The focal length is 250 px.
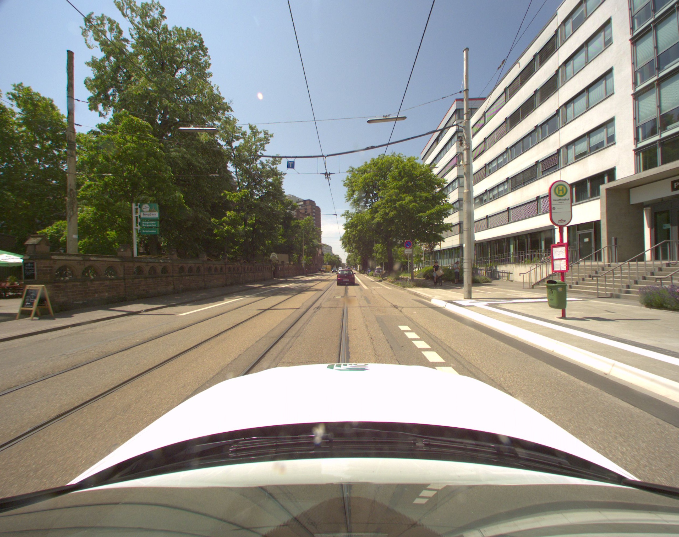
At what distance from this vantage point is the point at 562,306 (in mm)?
8043

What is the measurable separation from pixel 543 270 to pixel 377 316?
14.6 metres

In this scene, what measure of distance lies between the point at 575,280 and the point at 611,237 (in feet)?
14.9

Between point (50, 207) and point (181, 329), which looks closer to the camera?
point (181, 329)

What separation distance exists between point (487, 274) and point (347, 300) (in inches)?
669

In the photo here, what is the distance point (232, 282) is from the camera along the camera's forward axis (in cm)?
2447

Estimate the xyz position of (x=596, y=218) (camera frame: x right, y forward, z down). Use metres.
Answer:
(16.97, 17.11, -3.21)

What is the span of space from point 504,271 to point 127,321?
23506 millimetres

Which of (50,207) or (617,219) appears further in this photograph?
(50,207)

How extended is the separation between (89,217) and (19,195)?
2252 cm

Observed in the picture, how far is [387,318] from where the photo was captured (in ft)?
25.1

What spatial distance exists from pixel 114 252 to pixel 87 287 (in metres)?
4.67

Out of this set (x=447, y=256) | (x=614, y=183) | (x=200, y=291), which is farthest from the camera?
(x=447, y=256)

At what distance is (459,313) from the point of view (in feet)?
28.2

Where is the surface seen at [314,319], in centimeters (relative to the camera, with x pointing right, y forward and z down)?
(-89, 764, 155)

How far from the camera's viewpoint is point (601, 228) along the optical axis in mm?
14057

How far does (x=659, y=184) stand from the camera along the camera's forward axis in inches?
490

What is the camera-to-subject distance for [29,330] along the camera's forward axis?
23.1 feet

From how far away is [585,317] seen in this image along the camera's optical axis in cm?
642

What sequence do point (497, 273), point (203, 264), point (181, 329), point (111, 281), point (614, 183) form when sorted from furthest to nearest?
point (497, 273), point (203, 264), point (614, 183), point (111, 281), point (181, 329)

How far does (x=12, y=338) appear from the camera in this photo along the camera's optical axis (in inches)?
255

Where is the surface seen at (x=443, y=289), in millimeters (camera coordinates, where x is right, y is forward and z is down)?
(6135, 15642, 1383)

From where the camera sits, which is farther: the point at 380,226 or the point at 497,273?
the point at 380,226
